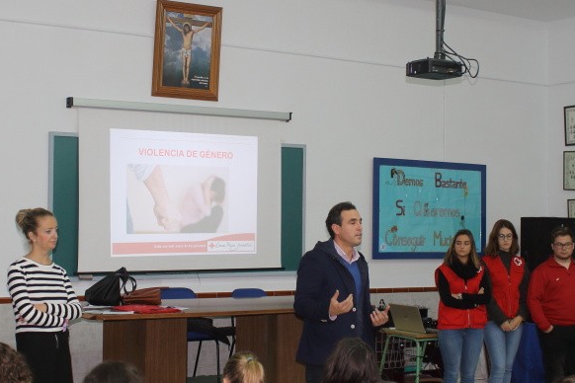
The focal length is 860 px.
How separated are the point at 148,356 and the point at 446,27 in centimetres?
440

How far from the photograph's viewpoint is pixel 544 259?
8.15 m

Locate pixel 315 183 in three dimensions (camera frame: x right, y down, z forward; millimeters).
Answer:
(244, -74, 7499)

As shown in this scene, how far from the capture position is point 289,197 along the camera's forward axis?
7.37 meters

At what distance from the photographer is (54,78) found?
249 inches

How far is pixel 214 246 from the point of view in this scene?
6977 millimetres

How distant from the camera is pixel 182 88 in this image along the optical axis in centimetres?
680

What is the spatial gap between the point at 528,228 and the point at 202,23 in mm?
3759

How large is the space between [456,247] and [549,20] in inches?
142

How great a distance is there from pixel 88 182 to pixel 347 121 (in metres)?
2.48

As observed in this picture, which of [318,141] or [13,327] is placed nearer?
[13,327]

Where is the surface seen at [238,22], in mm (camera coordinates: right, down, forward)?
(-408, -1412, 7097)

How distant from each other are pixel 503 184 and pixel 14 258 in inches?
193

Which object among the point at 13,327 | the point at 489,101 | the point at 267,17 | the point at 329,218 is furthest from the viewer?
the point at 489,101

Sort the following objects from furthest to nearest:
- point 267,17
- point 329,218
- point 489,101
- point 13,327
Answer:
1. point 489,101
2. point 267,17
3. point 13,327
4. point 329,218

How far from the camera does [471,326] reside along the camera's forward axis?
639 centimetres

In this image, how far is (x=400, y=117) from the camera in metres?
8.04

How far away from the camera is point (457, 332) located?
21.1ft

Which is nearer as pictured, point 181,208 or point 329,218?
point 329,218

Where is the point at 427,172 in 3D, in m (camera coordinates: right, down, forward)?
(1.31, -0.18, 8.16)

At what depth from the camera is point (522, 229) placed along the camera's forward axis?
8463 millimetres

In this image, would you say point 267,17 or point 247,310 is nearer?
point 247,310

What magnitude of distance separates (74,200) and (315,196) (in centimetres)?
215
